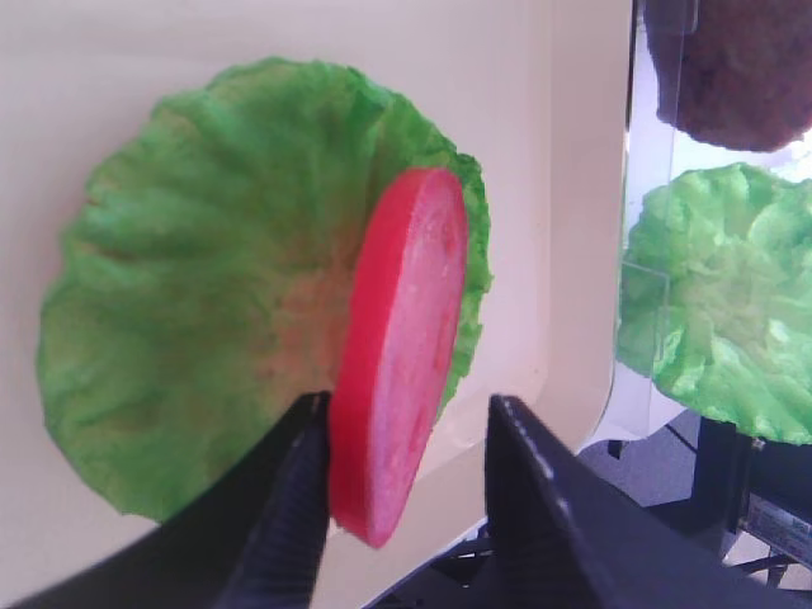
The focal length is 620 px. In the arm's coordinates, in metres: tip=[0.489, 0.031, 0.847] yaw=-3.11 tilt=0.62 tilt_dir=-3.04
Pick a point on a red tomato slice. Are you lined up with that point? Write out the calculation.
Red tomato slice: at (399, 379)
Going straight down, the gripper lands at: (304, 340)
Offset right in the picture ≈ -0.008 m, after correcting for the viewing angle (in raw pixels, the point is right of the landing spot)
Offset up in the picture ≈ 0.013 m, after correcting for the viewing angle (in raw pixels, the point is below the landing spot)
Picture right, in the arm's axes = (cos(yaw), sin(yaw)) = (cos(-3.11), sin(-3.11)) = (-1.000, -0.032)
Picture up, in the arm's axes = (-sin(yaw), cos(yaw)) = (0.032, -1.000)
Move = offset right · picture right + offset up · picture up = -0.008 · (-1.000, -0.032) + 0.013 · (0.032, -1.000) = (0.008, -0.013) m
Target = tip + move = (0.489, 0.031) + (0.008, -0.013) = (0.497, 0.018) m
Distance to move = √(0.008² + (-0.013)²) = 0.015 m
Lined up (within 0.02 m)? 0.015 < 0.02, so yes
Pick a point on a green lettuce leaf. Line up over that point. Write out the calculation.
Green lettuce leaf: at (190, 330)
Going straight down, the gripper lands at: (304, 340)
Offset right in the picture ≈ -0.027 m
Offset up in the picture ≈ 0.010 m
Picture right, in the arm's axes = (cos(yaw), sin(yaw)) = (cos(-3.11), sin(-3.11)) = (-1.000, -0.032)
Picture up, in the arm's axes = (-sin(yaw), cos(yaw)) = (0.032, -1.000)
Move = offset right · picture right + offset up · picture up = -0.027 · (-1.000, -0.032) + 0.010 · (0.032, -1.000) = (0.027, -0.009) m
Target = tip + move = (0.489, 0.031) + (0.027, -0.009) = (0.516, 0.022) m
Distance to move = √(0.027² + (-0.009)²) = 0.028 m
Lined up to begin with (within 0.02 m)? 0.028 ≥ 0.02, so no
